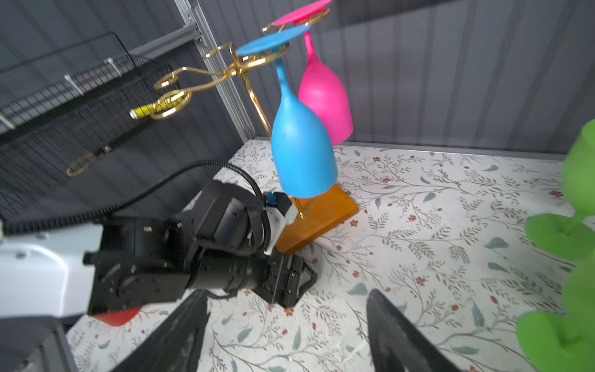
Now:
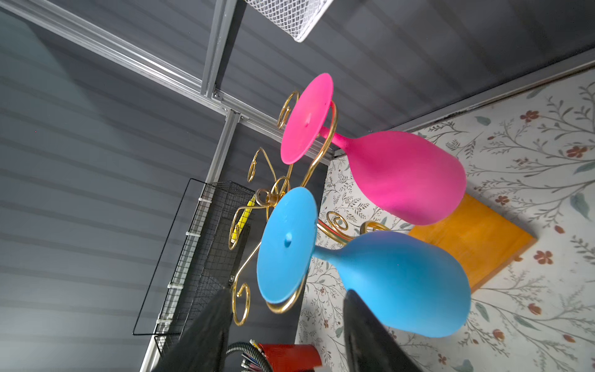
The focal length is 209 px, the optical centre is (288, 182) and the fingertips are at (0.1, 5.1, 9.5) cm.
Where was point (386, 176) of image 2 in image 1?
[322, 90]
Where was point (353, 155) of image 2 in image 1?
[311, 67]
